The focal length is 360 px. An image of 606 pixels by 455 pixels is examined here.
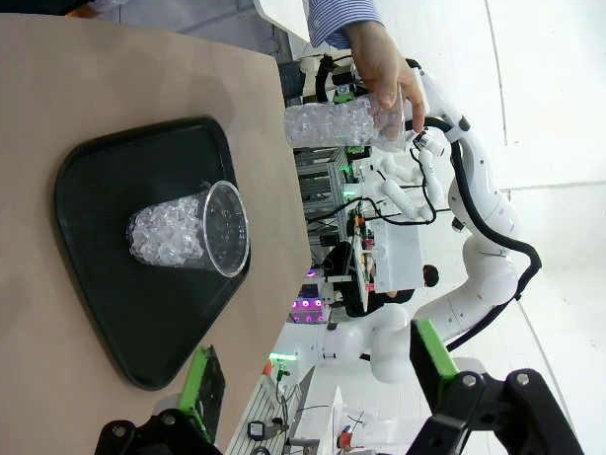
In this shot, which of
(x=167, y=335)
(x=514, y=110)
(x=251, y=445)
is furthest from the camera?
(x=514, y=110)

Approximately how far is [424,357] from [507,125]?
455.4cm

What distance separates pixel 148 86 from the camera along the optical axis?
38.0cm

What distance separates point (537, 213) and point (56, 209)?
16.107 ft

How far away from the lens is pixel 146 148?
380 millimetres

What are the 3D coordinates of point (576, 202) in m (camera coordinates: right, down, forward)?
(3.587, -0.374, 3.695)

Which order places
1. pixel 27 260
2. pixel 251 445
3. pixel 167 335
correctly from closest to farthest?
1. pixel 27 260
2. pixel 167 335
3. pixel 251 445

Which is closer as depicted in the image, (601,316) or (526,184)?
(601,316)

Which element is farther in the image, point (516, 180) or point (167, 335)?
point (516, 180)

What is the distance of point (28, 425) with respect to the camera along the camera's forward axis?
0.190m

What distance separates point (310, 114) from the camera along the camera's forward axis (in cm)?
44.5

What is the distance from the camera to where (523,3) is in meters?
3.079

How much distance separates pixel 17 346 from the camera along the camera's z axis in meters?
0.202

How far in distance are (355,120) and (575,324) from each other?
4.016 meters

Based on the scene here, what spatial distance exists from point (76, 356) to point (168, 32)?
0.410 metres

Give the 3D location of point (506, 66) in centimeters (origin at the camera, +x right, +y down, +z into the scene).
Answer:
(241.4, -196.0, 347.3)

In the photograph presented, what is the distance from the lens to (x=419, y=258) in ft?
8.544

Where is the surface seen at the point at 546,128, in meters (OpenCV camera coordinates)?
(2.993, -1.264, 3.573)

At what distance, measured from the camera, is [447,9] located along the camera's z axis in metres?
3.417

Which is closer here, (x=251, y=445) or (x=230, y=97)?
(x=230, y=97)

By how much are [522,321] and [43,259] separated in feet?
13.878

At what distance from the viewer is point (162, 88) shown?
409 millimetres

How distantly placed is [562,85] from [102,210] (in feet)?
15.868
